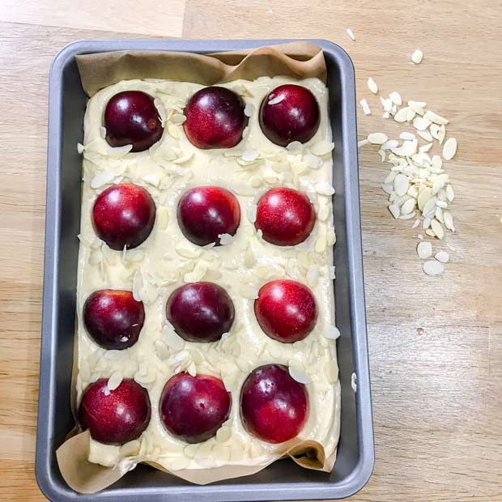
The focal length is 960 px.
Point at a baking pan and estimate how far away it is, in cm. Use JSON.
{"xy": [65, 302], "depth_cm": 68.6}
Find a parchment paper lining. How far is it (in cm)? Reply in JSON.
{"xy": [202, 74], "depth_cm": 72.4}
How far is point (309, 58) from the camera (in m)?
0.715
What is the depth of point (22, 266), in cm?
74.6
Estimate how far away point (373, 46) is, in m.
0.785
